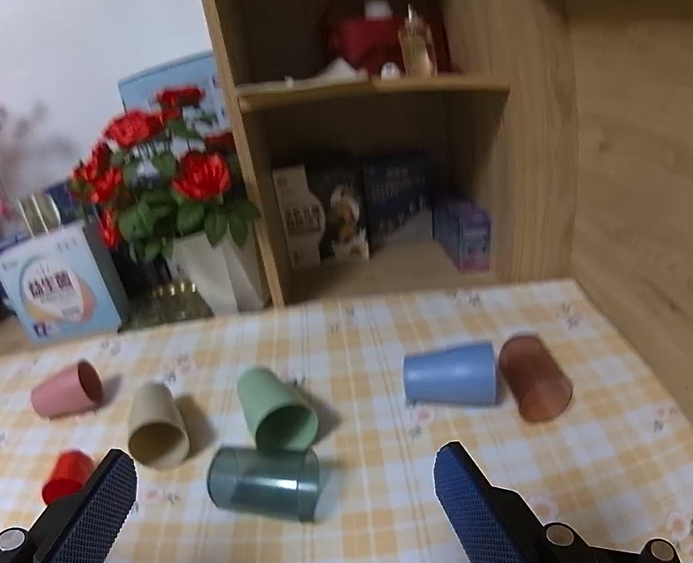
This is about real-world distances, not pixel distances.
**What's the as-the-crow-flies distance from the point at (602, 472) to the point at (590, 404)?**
105 millimetres

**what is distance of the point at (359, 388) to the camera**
499 millimetres

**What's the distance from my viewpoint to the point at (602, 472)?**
339 millimetres

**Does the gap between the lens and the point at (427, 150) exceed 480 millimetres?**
yes

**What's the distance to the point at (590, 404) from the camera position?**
428 millimetres

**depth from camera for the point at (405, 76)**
539 millimetres

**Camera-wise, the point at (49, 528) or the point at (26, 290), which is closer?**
the point at (49, 528)

